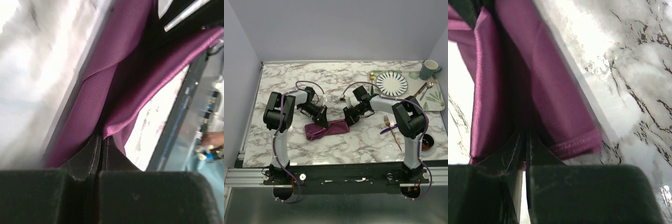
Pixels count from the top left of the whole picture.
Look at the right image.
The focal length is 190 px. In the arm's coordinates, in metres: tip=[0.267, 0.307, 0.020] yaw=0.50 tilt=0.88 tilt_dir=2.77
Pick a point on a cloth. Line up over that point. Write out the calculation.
Cloth: at (522, 75)
Spot straight below the gripper: (526, 132)
Gap right in the picture ≈ -0.001 m
Gap up in the picture ≈ 0.043 m
Picture right, in the arm's axes = (cos(yaw), sin(yaw)) = (cos(0.50), sin(0.50)) = (0.878, 0.479)
Picture up, in the arm's axes = (-sin(yaw), cos(yaw)) = (-0.479, 0.878)
Move = gap right × picture right + gap up × picture up = -0.001 × (0.878, 0.479) + 0.043 × (-0.479, 0.878) = (-0.021, 0.037) m
Goal = tip + move = (0.267, 0.307) + (-0.021, 0.037) = (0.246, 0.344) m
Distance to move = √((-0.021)² + 0.037²) = 0.043 m
Already lined up (within 0.02 m)? 0.043 ≥ 0.02, so no
